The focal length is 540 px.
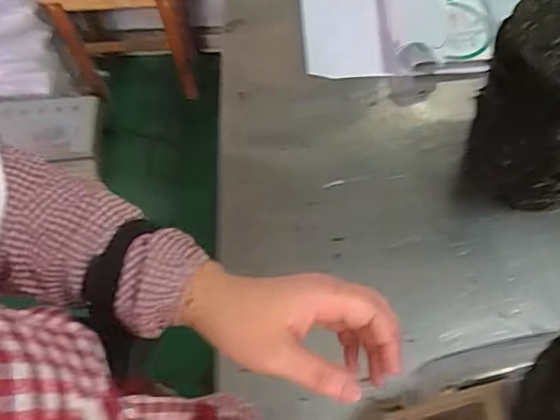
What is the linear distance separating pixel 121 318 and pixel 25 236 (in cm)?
8.6

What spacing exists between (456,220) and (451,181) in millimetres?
71

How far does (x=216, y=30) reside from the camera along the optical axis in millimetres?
1795

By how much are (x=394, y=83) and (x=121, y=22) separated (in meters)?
1.226

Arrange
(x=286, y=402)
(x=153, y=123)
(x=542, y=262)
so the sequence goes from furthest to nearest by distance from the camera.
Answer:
(x=153, y=123) → (x=542, y=262) → (x=286, y=402)

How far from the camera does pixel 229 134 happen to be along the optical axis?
0.935 meters

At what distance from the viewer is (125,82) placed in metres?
1.897

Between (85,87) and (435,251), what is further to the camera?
(85,87)

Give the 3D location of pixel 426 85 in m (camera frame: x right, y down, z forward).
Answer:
(0.282, -0.240, 0.991)

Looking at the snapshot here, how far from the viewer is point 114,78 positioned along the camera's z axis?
1893 millimetres

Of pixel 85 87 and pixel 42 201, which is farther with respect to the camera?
pixel 85 87

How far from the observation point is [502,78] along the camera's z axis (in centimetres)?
72.7

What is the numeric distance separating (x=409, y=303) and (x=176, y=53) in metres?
1.369

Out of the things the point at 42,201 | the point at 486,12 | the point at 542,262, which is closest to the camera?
the point at 42,201

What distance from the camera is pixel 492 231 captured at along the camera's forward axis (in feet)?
2.658

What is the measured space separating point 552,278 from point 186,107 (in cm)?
139.5

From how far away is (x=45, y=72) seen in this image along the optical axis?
5.532ft

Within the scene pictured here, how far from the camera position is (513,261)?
78.3cm

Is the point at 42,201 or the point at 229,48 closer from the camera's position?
the point at 42,201

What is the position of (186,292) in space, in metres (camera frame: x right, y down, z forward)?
(-0.060, 0.054, 0.394)

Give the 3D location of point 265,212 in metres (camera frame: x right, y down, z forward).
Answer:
(-0.016, -0.001, 0.865)

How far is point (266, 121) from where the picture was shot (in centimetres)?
95.4

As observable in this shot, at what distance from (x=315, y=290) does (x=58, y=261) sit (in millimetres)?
176
